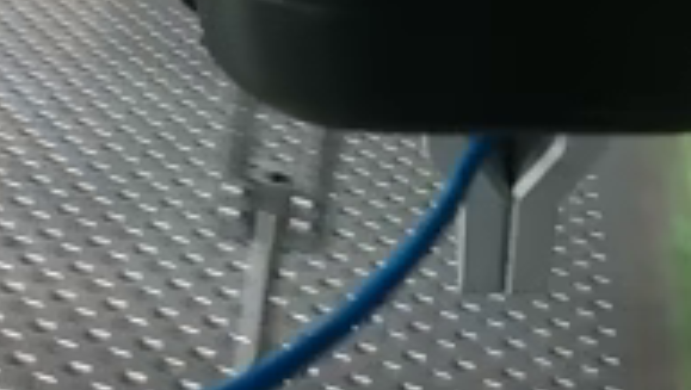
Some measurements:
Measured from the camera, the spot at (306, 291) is 46.0 cm away.
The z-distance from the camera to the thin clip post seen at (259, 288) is 30.7 cm.
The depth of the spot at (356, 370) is 41.6 cm.
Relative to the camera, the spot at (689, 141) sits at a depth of 63.7 cm.
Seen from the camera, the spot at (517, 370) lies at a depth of 42.9 cm.
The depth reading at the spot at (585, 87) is 8.8 cm.
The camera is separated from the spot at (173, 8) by 70.0 cm.
